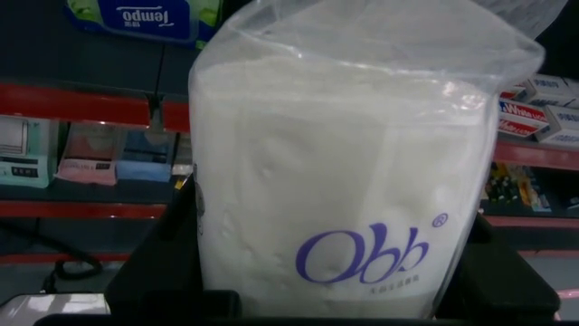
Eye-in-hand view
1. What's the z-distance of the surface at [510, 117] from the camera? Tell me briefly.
Maybe 466 mm.
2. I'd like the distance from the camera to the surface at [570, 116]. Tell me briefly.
About 514 mm.
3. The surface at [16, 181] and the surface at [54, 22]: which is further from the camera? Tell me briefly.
The surface at [16, 181], I'd say.
